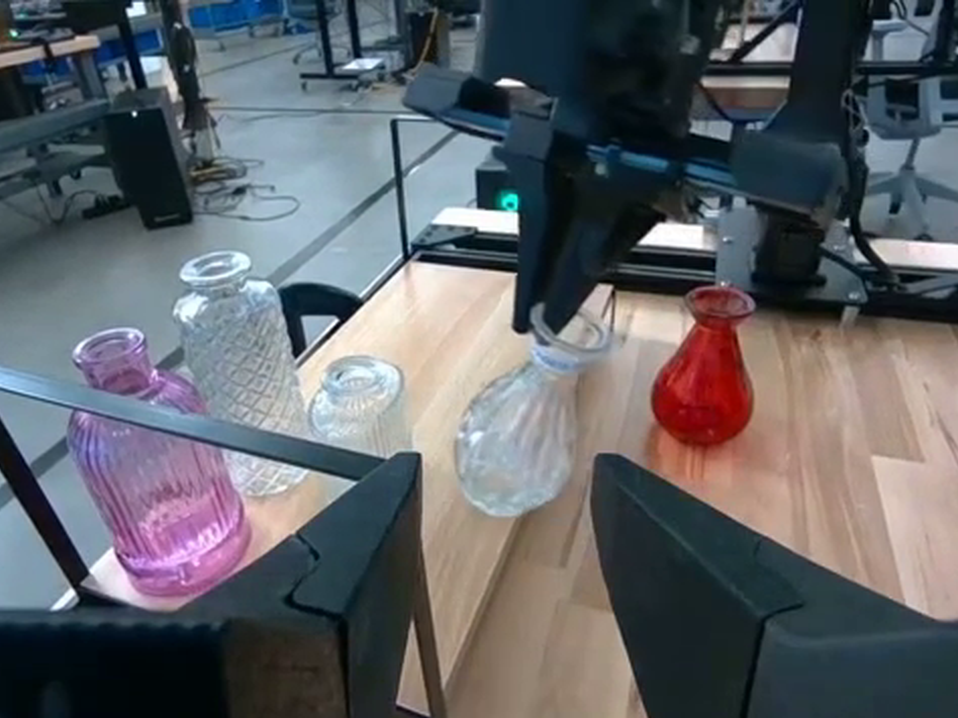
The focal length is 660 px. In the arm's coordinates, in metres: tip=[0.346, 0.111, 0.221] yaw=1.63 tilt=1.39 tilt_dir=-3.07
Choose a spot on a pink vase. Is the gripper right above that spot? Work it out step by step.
Pink vase: pixel (152, 476)
Where the gripper would land: below the image
Error right in the image ≈ -0.158 m
Error up in the image ≈ 0.144 m
Image right, in the arm's axes = (cos(yaw), sin(yaw)) = (cos(1.63), sin(1.63)) = (-0.059, 0.998)
Image up, in the arm's axes = (-sin(yaw), cos(yaw)) = (-0.998, -0.059)
Move = error right × image right + error up × image up = -0.158 × (-0.059, 0.998) + 0.144 × (-0.998, -0.059) = (-0.134, -0.166) m
Goal = tip + move = (0.346, 0.111) + (-0.134, -0.166) = (0.212, -0.055) m
Length of the move = √((-0.134)² + (-0.166)²) = 0.213 m
Lined up (within 0.02 m)? 0.213 ≥ 0.02, so no
